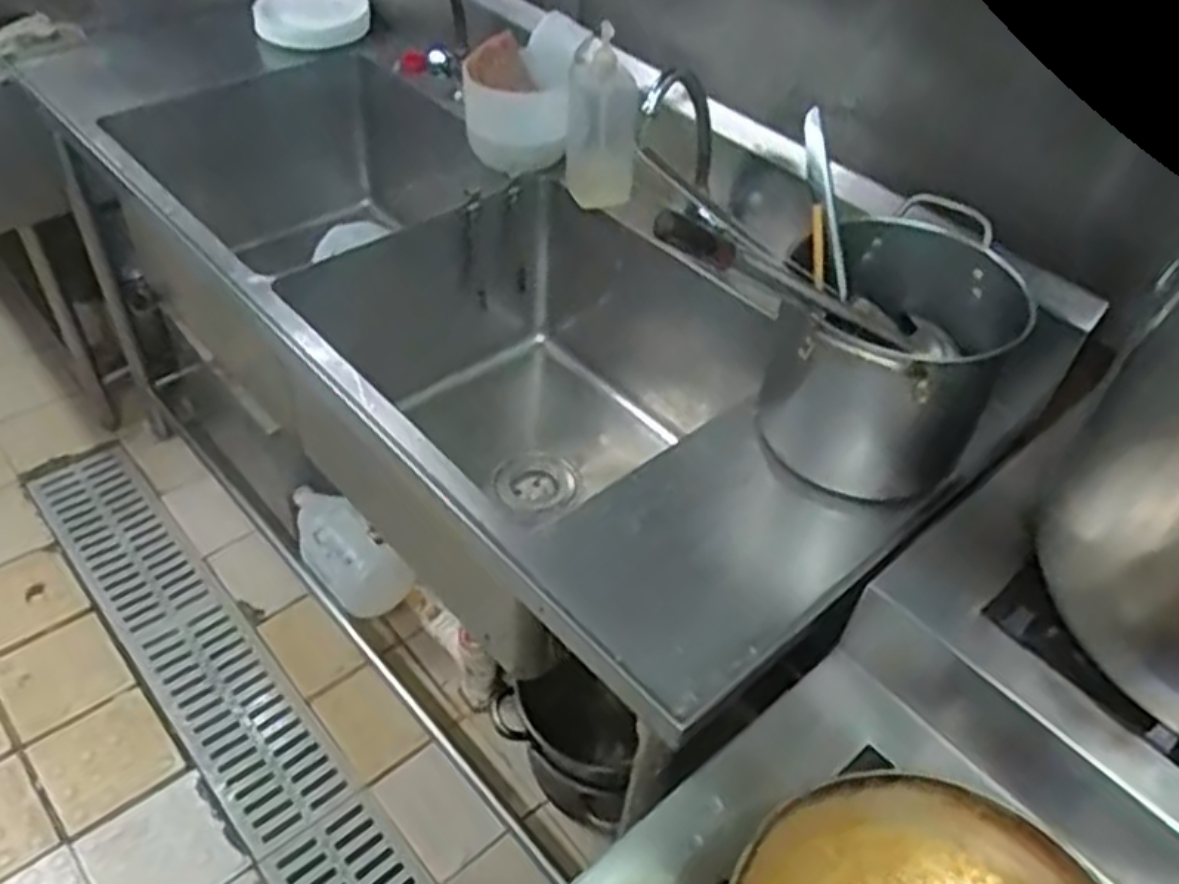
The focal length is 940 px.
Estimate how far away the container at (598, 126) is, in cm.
138.2
